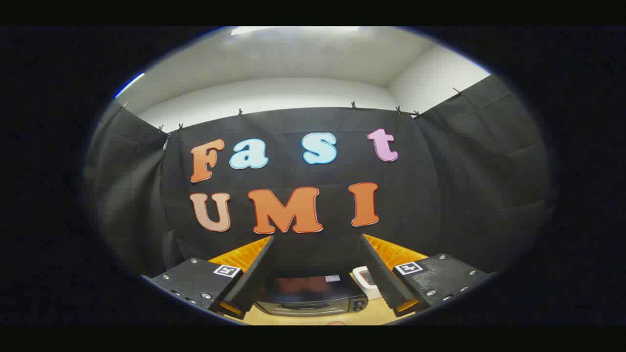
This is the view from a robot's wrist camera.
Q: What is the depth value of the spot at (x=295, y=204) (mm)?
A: 892 mm
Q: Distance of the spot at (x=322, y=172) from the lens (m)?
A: 0.945 m
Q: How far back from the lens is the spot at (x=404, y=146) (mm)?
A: 1049 mm
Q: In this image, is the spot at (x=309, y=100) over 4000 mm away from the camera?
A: No
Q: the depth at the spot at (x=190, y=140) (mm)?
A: 927 mm
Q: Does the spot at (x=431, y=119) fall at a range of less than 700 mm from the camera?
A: No
